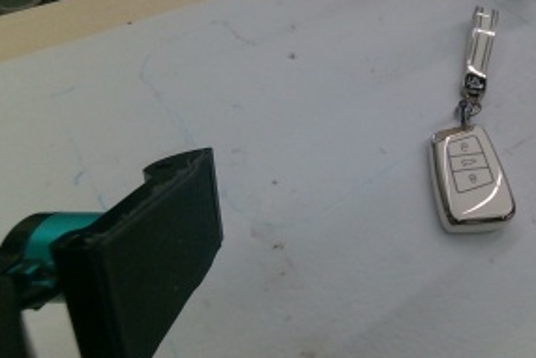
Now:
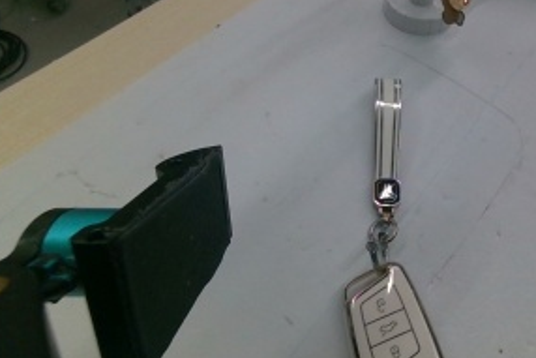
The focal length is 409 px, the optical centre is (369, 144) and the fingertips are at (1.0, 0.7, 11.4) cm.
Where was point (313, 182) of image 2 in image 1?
[413, 69]
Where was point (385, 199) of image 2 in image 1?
[472, 88]
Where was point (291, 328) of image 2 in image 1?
[384, 156]
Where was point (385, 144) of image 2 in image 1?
[477, 55]
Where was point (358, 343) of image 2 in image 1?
[441, 168]
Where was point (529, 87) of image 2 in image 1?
out of view
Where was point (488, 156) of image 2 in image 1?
out of view
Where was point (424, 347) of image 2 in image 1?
[497, 181]
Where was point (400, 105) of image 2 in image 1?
[493, 33]
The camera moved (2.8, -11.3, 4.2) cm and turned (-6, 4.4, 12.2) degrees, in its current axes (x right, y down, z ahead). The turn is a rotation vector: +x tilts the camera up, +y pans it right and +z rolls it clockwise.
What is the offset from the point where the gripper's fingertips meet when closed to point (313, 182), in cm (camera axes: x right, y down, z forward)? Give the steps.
In image 1: (413, 69)
Lens distortion: small
Corrected for the turn = (413, 69) rotated by (6, -4.4, -12.2) degrees = (361, 20)
Parallax in y = 20 - 182 = -162 px
Pixels from centre = 20 - 144 = -124 px
Depth = (focal length * move down - pixels from centre * move ahead) / parallax = (409 * (-11.3) - (-124) * 4.2) / (-162) = (-4621.7 - (-520.8)) / (-162) = -4100.9 / (-162) = 25.3 cm
Right of the camera = (x - centre x) * depth / focal length = (313 - 369) * 25.3 / 409 = -3.5 cm
Down from the camera = (y - centre y) * depth / focal length = (182 - 144) * 25.3 / 409 = 2.4 cm
Offset = (right, down, depth) - fingertips = (-3.5, 2.4, 25.3) - (1.0, 0.7, 11.4) = (-4.5, 1.7, 13.9) cm
Between the fingers? no
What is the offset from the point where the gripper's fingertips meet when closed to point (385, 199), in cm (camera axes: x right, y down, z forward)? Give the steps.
In image 1: (472, 88)
Lens distortion: small
Corrected for the turn = (472, 88) rotated by (6, -4.4, -12.2) degrees = (423, 28)
Parallax in y = 28 - 199 = -171 px
Pixels from centre = 28 - 144 = -116 px
Depth = (focal length * move down - pixels from centre * move ahead) / parallax = (409 * (-11.3) - (-116) * 4.2) / (-171) = (-4621.7 - (-487.2)) / (-171) = -4134.5 / (-171) = 24.2 cm
Right of the camera = (x - centre x) * depth / focal length = (385 - 369) * 24.2 / 409 = 0.9 cm
Down from the camera = (y - centre y) * depth / focal length = (199 - 144) * 24.2 / 409 = 3.3 cm
Offset = (right, down, depth) - fingertips = (0.9, 3.3, 24.2) - (1.0, 0.7, 11.4) = (-0.1, 2.6, 12.8) cm
Between the fingers? no
